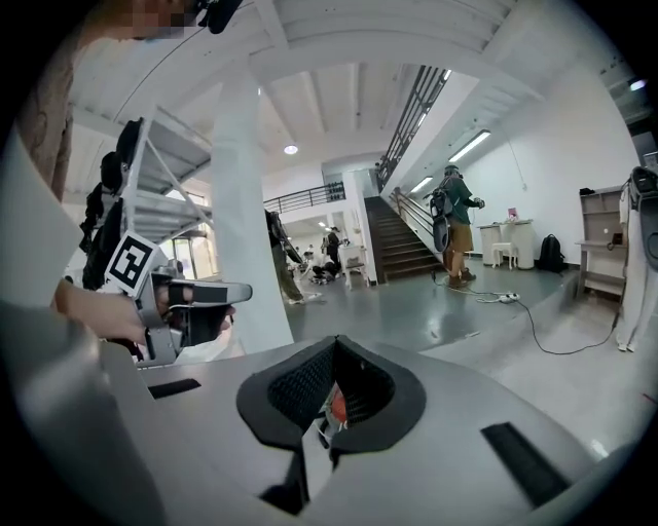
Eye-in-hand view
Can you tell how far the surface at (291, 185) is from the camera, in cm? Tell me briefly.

In this image, the depth of the surface at (291, 185) is roughly 642.7cm.

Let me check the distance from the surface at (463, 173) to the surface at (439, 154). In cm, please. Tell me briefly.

The real-world distance between the surface at (463, 173) and the surface at (439, 154) is approximately 76.9cm.

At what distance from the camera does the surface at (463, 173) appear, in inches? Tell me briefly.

From the lens, the surface at (463, 173) is about 108.8in away.

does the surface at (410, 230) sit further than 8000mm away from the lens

no

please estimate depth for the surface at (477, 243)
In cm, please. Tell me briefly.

The surface at (477, 243) is at a depth of 293.4cm.

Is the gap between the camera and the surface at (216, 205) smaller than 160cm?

yes

